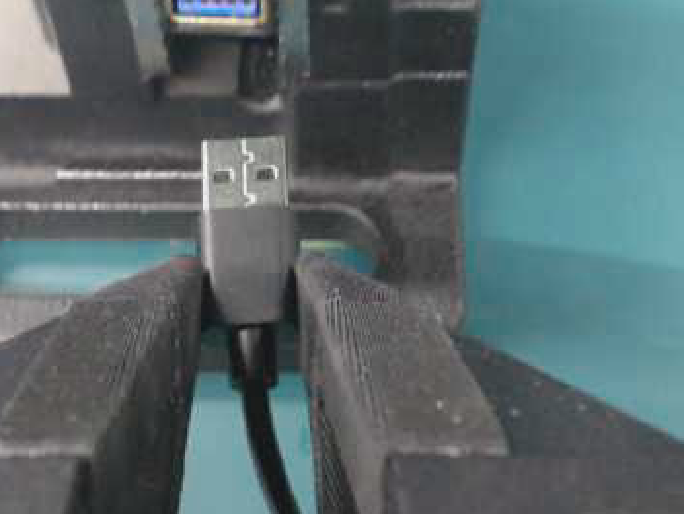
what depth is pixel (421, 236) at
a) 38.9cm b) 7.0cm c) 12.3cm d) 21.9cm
d
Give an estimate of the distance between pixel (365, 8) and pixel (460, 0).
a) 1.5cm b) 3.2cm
a
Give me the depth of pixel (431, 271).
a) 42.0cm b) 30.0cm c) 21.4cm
c
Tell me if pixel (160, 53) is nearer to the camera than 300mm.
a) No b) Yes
b
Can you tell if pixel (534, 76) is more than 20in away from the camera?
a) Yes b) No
b
